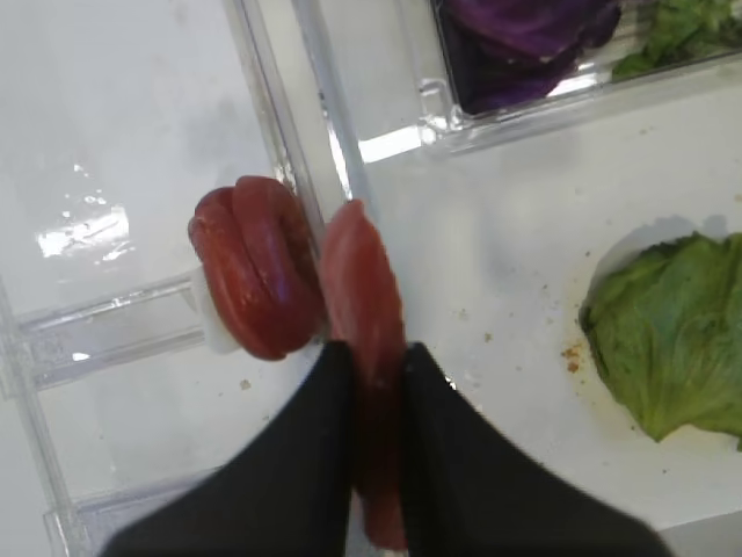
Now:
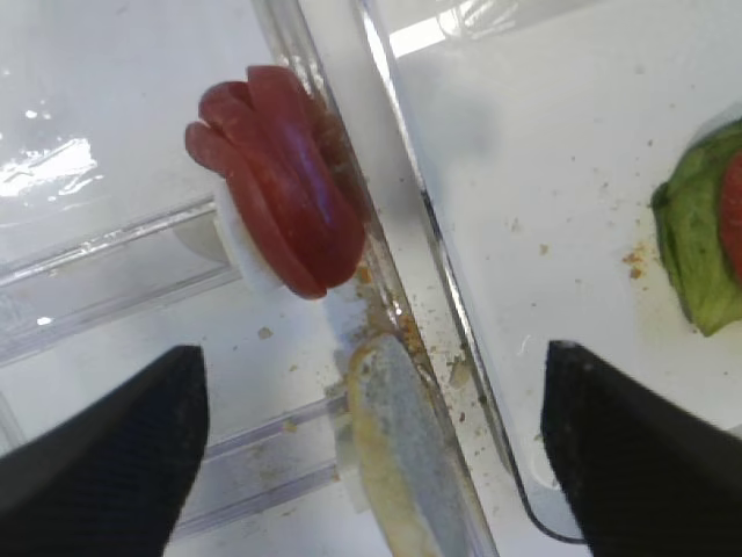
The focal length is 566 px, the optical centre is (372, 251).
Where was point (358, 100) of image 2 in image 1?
[335, 201]
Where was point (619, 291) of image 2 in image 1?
[557, 383]
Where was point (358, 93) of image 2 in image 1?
[335, 196]
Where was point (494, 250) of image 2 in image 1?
[443, 334]
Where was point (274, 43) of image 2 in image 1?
[272, 154]
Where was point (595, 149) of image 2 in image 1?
[536, 254]
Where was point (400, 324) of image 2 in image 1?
hidden
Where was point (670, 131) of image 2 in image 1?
[607, 244]
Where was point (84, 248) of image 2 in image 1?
[113, 303]
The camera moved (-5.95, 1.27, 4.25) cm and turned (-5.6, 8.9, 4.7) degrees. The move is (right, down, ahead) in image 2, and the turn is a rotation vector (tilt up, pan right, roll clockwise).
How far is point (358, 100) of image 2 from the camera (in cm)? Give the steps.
In image 1: (335, 201)
Lens distortion: small
With the camera's turn undone = (335, 201) rotated by (5.6, -8.9, -4.7) degrees = (237, 150)
Parallax in x = 237 − 358 = -121 px
Pixels from centre = 237 − 372 = -135 px
Depth = (focal length × move right − pixels from centre × move ahead) ÷ parallax = (566 × (-5.95) − (-135) × 4.25) ÷ (-121) = (-3367.7 − (-573.75)) ÷ (-121) = -2793.95 ÷ (-121) = 23.1 cm
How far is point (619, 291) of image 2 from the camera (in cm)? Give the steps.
In image 1: (557, 383)
Lens distortion: small
With the camera's turn undone = (557, 383) rotated by (5.6, -8.9, -4.7) degrees = (469, 311)
Parallax in x = 469 − 619 = -150 px
Pixels from centre = 469 − 372 = 97 px
Depth = (focal length × move right − pixels from centre × move ahead) ÷ parallax = (566 × (-5.95) − 97 × 4.25) ÷ (-150) = (-3367.7 − 412.25) ÷ (-150) = -3779.95 ÷ (-150) = 25.2 cm
